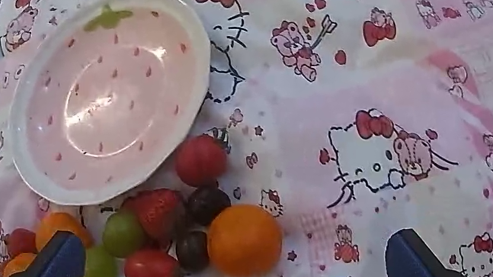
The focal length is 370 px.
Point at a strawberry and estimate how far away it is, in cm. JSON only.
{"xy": [159, 209], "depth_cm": 21.7}
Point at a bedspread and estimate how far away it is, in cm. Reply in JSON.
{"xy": [428, 67], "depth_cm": 21.6}
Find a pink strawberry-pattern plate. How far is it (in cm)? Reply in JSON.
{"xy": [192, 25], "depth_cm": 28.1}
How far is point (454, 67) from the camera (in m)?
0.21
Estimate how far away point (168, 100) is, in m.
0.28
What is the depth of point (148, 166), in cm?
24.2
